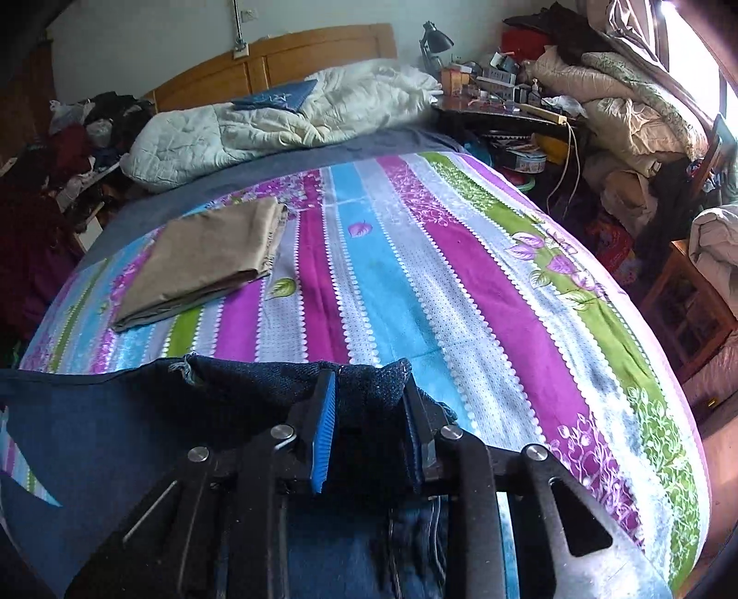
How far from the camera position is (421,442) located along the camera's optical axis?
7.3cm

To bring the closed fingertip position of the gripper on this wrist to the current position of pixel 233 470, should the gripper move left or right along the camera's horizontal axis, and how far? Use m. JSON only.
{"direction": "left", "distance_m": 0.037}

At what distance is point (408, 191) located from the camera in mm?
512

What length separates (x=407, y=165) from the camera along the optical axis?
2.002 feet

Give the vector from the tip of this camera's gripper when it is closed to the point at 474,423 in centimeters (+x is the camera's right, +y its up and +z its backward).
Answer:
(8.8, -6.0, -8.0)

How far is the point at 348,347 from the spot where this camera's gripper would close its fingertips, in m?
0.154

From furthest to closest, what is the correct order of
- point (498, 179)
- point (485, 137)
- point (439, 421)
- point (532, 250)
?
point (485, 137), point (498, 179), point (532, 250), point (439, 421)

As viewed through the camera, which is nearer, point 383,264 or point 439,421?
point 439,421

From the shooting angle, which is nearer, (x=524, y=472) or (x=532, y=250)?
(x=524, y=472)

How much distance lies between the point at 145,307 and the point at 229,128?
885 mm

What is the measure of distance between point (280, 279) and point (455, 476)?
0.351 m

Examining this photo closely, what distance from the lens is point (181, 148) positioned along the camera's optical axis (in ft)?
2.775

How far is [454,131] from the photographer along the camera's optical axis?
32.46 inches

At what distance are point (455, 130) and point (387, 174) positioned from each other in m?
0.485

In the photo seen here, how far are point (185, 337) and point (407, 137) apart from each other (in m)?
0.835

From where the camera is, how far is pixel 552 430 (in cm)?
19.0

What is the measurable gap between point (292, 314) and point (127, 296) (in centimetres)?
33.6

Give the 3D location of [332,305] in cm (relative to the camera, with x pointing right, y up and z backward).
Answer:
(-3.9, 0.2, -32.7)

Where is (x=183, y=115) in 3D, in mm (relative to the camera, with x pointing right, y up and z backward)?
(-831, 868, -872)

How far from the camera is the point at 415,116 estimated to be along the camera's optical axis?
0.876 meters

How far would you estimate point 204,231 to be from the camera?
0.465 metres

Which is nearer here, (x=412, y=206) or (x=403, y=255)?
(x=403, y=255)

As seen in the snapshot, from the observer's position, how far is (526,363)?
0.236m

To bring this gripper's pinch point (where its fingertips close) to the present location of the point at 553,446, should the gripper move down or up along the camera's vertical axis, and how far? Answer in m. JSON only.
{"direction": "down", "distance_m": 0.082}

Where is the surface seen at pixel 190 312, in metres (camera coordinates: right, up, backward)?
(-0.254, -0.008, -0.356)

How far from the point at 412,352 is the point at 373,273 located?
0.126 metres

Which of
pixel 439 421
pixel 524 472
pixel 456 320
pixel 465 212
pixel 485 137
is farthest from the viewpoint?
pixel 485 137
